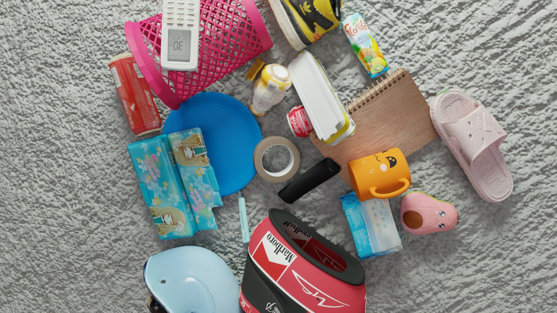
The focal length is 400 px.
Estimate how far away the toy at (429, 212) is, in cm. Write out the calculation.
Opposite edges: (400, 212), (458, 212)
Real span ≈ 11.4 cm
Apparent span = 458 - 400 = 58 px
Depth = focal length * real span / apparent span = 400 * 11.4 / 58 = 78.6 cm
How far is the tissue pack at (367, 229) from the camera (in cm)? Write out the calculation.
Opposite edges: (353, 191), (374, 256)
Real span ≈ 13.7 cm
Apparent span = sqrt((374 - 353)^2 + (256 - 191)^2) = 68 px
Depth = focal length * real span / apparent span = 400 * 13.7 / 68 = 80.6 cm
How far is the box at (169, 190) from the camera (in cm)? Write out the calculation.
Opposite edges: (161, 134), (193, 235)
Real span ≈ 22.4 cm
Apparent span = sqrt((193 - 161)^2 + (235 - 134)^2) = 106 px
Depth = focal length * real span / apparent span = 400 * 22.4 / 106 = 84.5 cm
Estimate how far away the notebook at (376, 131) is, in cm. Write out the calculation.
Opposite edges: (325, 157), (421, 93)
Real span ≈ 22.0 cm
Apparent span = sqrt((421 - 325)^2 + (157 - 93)^2) = 115 px
Depth = focal length * real span / apparent span = 400 * 22.0 / 115 = 76.5 cm
